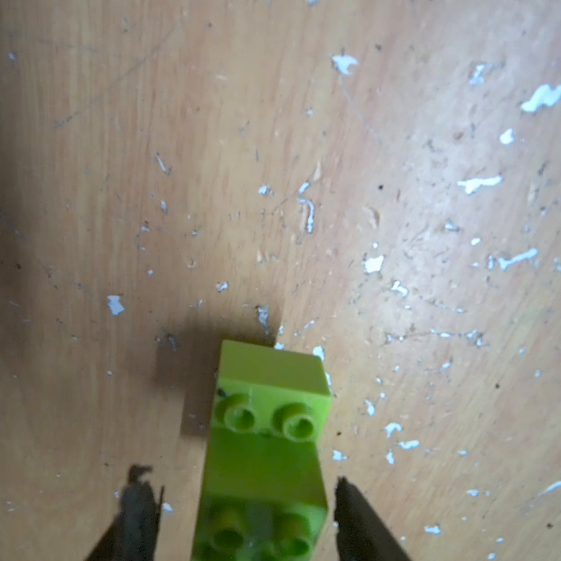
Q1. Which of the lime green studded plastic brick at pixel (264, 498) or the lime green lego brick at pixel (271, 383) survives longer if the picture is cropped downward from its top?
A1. The lime green studded plastic brick

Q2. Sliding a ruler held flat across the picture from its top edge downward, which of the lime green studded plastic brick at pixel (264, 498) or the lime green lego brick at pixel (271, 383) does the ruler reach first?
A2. The lime green lego brick

